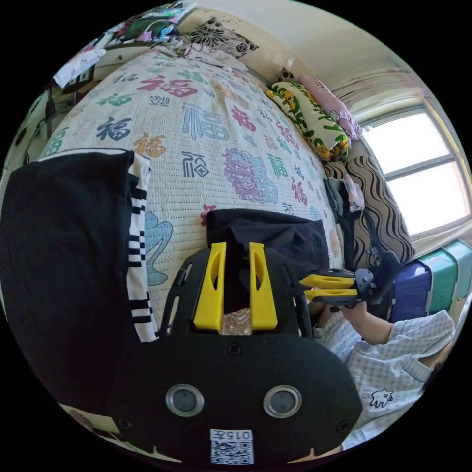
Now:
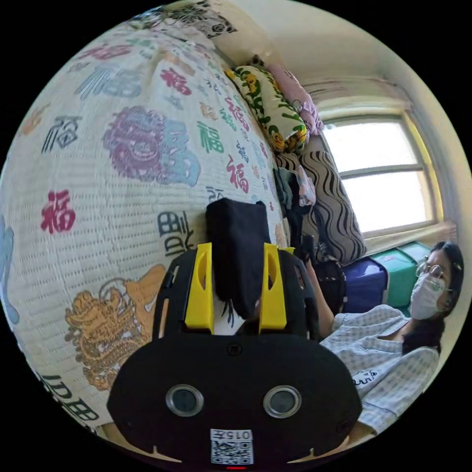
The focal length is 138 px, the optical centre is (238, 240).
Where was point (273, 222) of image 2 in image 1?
[327, 228]
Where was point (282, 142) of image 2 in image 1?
[328, 152]
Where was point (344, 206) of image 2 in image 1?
[391, 208]
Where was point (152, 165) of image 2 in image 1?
[254, 191]
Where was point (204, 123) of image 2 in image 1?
[271, 154]
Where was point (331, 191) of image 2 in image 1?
[378, 195]
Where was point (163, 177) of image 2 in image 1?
[261, 199]
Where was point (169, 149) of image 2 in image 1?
[260, 179]
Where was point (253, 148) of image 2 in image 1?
[306, 164]
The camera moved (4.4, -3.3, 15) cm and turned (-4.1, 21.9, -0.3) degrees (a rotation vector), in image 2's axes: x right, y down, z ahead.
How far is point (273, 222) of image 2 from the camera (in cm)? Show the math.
In image 1: (327, 228)
Lens distortion: too large to triangulate
Depth ~ 59.9 cm
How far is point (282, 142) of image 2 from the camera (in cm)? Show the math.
In image 1: (328, 152)
Lens distortion: too large to triangulate
Depth ~ 93.9 cm
